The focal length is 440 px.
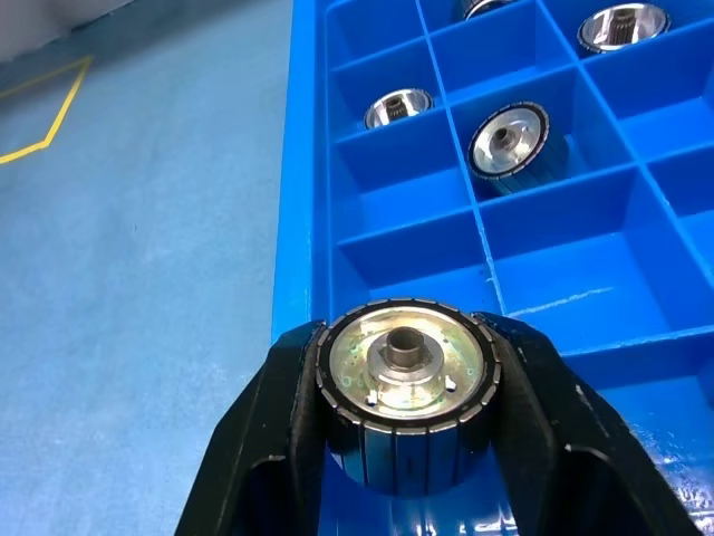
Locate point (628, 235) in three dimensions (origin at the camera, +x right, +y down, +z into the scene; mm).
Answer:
(99, -14, 159)

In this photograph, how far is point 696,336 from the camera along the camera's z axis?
0.11 meters

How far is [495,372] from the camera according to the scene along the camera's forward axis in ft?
0.28

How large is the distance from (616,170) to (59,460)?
290 millimetres

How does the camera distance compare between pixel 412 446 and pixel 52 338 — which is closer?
pixel 412 446

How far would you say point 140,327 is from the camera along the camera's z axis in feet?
0.86

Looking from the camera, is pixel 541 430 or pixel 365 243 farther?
pixel 365 243

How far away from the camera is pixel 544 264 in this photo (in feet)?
0.56

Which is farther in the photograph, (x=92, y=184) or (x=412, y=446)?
(x=92, y=184)

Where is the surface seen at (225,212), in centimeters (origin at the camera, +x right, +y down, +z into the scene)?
(-8.6, -4.0, 29.0)

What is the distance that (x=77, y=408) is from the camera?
24.7cm

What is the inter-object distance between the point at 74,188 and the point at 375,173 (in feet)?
1.00

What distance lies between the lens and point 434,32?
0.21 metres

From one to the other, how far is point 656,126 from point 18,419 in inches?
14.34

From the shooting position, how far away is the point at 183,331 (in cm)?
24.9

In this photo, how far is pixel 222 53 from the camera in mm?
412

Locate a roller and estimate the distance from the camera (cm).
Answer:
(407, 391), 8.3 cm

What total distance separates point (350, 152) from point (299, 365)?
0.14m
